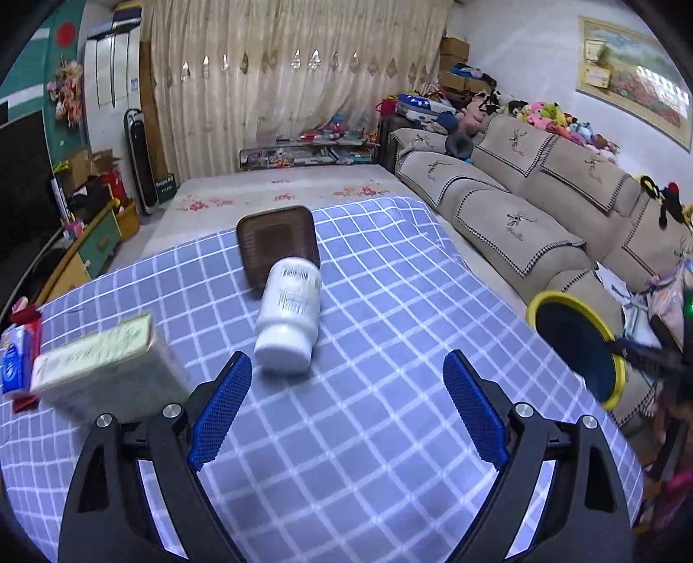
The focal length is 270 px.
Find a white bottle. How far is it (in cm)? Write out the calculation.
Position in the image: (289, 309)
Endpoints: (260, 308), (318, 322)
Size in pixels = √((318 − 260)² + (322 − 308)²) = 60 px
Physical size ≈ 4.2 cm
Depth = focal length × physical size ÷ size in pixels = 270 × 4.2 ÷ 60 = 18.9 cm
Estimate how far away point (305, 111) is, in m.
2.162
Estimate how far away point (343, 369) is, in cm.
19.2
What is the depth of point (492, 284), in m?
1.091
